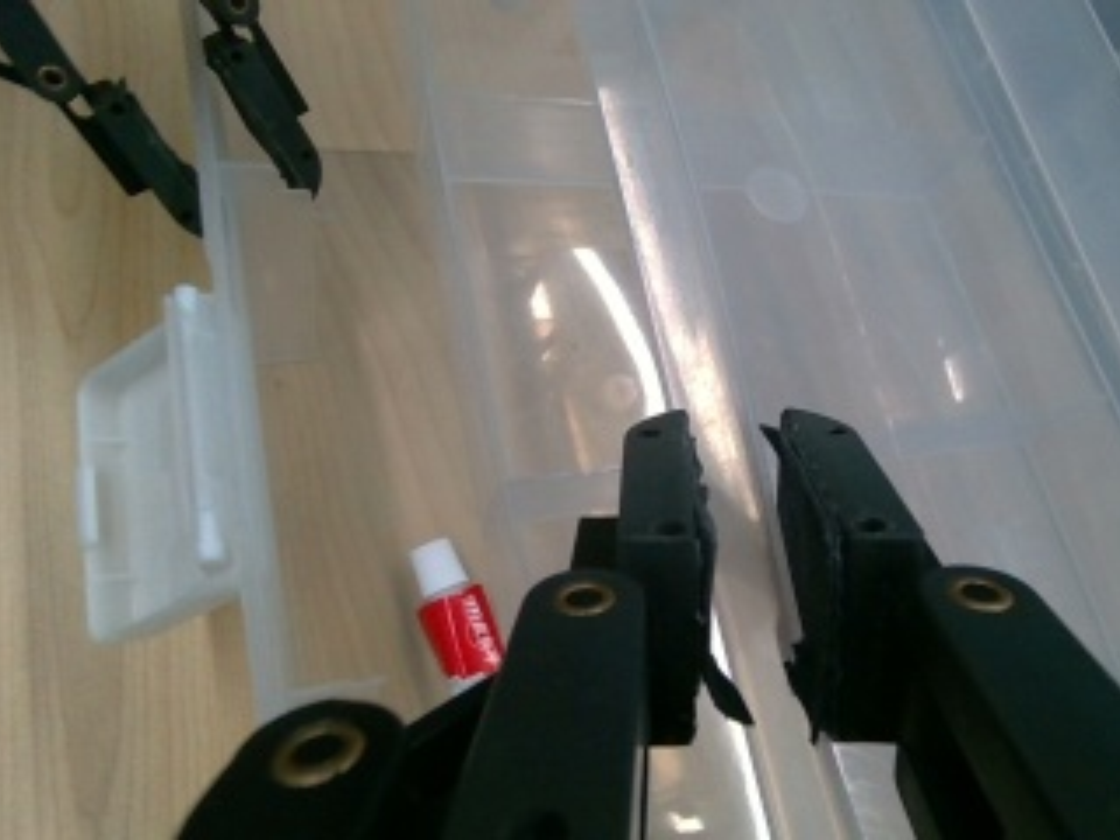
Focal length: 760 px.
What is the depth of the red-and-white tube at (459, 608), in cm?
22.5
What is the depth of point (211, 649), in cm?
22.3
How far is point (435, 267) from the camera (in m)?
0.30
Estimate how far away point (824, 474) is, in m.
0.09
